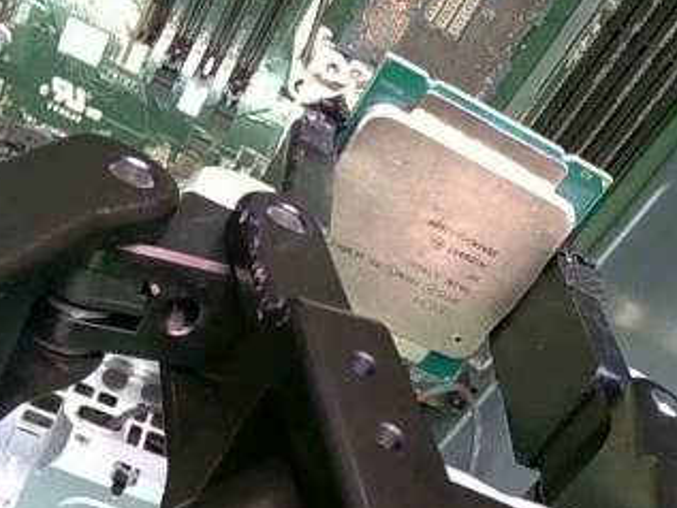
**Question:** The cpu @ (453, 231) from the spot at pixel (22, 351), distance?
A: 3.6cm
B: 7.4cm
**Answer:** B

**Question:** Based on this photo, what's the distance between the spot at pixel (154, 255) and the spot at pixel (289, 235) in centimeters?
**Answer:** 1.7cm

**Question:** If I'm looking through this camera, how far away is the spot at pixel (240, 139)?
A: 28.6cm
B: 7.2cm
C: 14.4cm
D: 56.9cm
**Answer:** A

